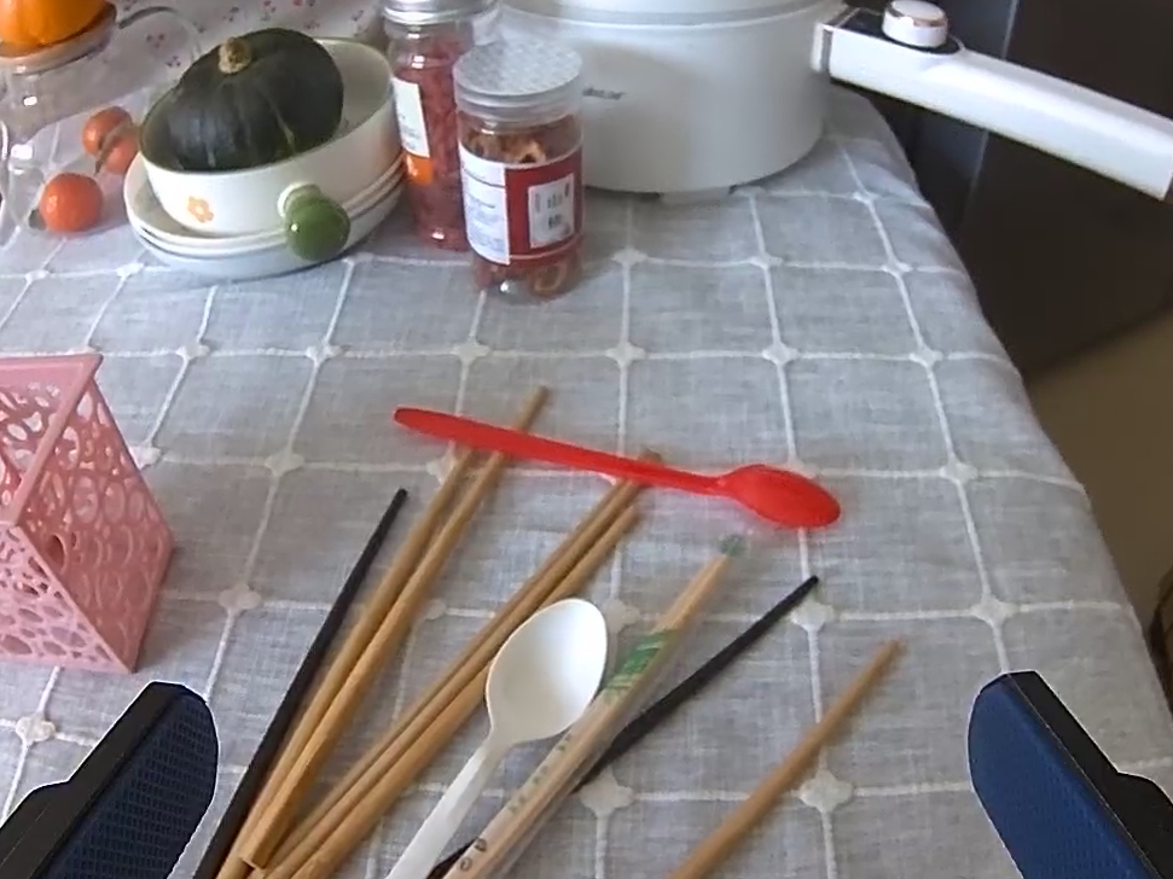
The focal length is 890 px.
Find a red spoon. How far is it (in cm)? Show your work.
Location: (633, 466)
Endpoints: (421, 408), (839, 513)
Size in pixels = √((839 − 421)² + (513 − 408)²) = 431 px
Actual size ≈ 18.1 cm
Depth = focal length × actual size / size in pixels = 890 × 18.1 / 431 = 37.4 cm
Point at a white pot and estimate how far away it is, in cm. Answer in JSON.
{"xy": [657, 13], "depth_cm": 40.8}
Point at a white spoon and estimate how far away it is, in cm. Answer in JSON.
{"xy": [500, 738], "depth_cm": 27.6}
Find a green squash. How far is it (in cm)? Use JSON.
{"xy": [259, 110], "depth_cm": 41.2}
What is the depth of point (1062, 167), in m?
0.625
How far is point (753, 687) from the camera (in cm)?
29.6
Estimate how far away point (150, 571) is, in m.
0.317
